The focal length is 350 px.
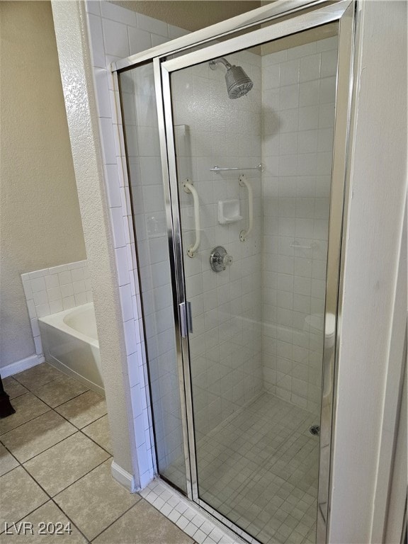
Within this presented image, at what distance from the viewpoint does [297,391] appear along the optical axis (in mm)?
2062

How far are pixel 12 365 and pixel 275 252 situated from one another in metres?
2.26

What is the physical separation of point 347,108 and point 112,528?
184 centimetres

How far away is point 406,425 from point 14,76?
3036mm

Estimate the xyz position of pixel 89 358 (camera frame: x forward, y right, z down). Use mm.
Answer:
(2482, -804, 610)

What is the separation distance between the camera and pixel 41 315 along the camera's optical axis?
2934 mm

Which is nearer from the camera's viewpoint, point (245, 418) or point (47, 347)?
point (245, 418)

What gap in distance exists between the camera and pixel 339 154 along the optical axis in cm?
90

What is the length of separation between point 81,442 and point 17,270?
1423mm

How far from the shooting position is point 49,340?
2.88 m

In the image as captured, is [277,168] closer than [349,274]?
No

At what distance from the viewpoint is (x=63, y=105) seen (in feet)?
9.15

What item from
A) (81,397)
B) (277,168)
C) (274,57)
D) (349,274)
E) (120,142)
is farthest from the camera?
(81,397)

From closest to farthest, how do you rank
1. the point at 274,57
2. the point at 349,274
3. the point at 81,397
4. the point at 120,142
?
the point at 349,274, the point at 120,142, the point at 274,57, the point at 81,397

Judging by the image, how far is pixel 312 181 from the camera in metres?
1.91

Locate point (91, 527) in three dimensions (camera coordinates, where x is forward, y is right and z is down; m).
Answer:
(1.57, -0.50, 1.13)

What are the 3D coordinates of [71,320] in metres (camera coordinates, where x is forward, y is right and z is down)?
(2.96, -1.11, 0.41)

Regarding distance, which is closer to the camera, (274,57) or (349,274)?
(349,274)

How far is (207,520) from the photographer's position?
5.14 ft

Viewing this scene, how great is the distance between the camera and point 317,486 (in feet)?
4.07

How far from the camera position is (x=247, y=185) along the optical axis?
1988 mm

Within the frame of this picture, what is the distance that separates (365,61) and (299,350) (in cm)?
168

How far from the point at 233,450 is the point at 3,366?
6.50 ft
